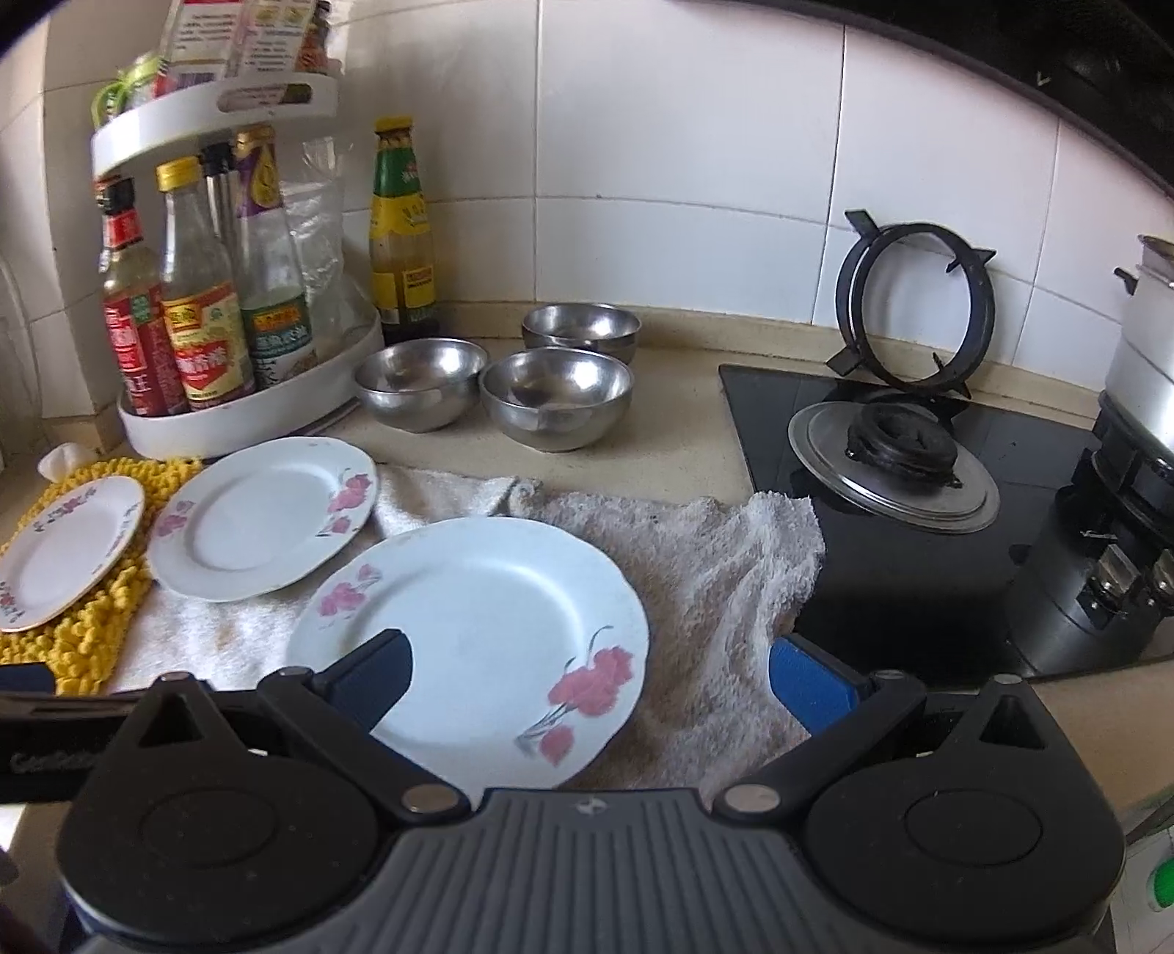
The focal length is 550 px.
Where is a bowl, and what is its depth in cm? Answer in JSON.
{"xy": [552, 389], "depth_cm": 43.2}
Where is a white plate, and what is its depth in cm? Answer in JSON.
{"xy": [527, 630], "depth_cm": 25.8}
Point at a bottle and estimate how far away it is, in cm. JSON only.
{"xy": [202, 312], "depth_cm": 31.8}
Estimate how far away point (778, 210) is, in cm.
50.9
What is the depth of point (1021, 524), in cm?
34.9
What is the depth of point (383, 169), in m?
0.443
